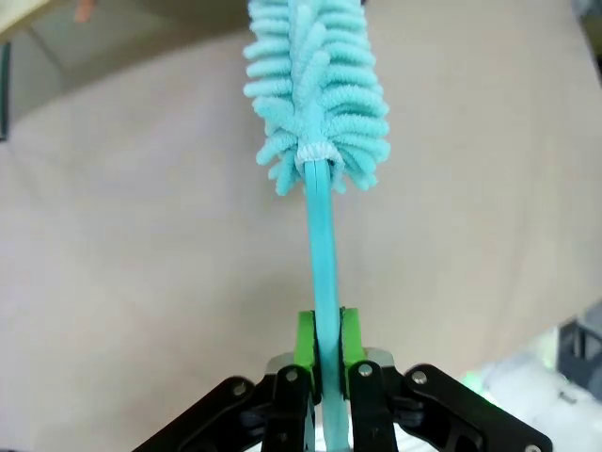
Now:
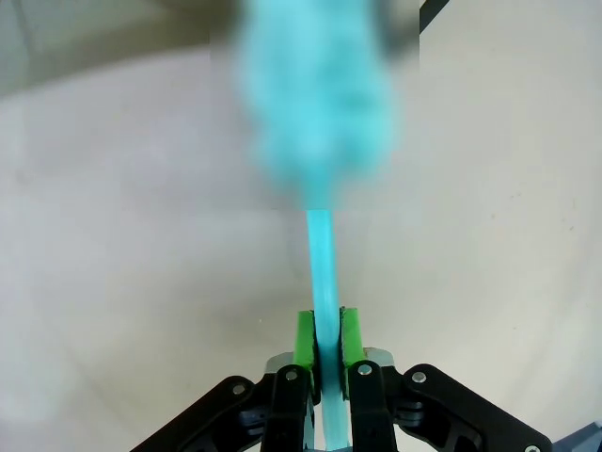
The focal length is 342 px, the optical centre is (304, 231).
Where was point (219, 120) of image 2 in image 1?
[235, 88]
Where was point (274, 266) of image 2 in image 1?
[295, 186]
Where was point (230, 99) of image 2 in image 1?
[240, 72]
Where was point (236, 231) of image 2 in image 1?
[262, 164]
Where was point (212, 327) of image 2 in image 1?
[255, 244]
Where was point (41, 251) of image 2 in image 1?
[97, 220]
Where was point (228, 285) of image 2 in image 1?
[262, 207]
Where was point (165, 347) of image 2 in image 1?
[218, 273]
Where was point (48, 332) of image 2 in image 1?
[109, 292]
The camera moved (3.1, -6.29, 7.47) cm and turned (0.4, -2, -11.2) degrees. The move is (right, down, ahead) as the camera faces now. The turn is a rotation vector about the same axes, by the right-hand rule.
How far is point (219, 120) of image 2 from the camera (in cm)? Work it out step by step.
Same point in image 1: (235, 88)
Lens distortion: too large to triangulate
Estimated depth ≈ 22.1 cm
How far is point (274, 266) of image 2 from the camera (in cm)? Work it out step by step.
Same point in image 1: (295, 186)
Lens distortion: small
Corrected for the turn = (295, 186) rotated by (-0.4, 2, 11.2) degrees = (316, 189)
Parallax in y = 189 − 266 = -77 px
Pixels from centre = 189 − 231 = -42 px
Depth = (focal length × move down − pixels from centre × move ahead) ÷ parallax = (342 × (-6.29) − (-42) × 7.47) ÷ (-77) = (-2151.18 − (-313.74)) ÷ (-77) = -1837.44 ÷ (-77) = 23.9 cm
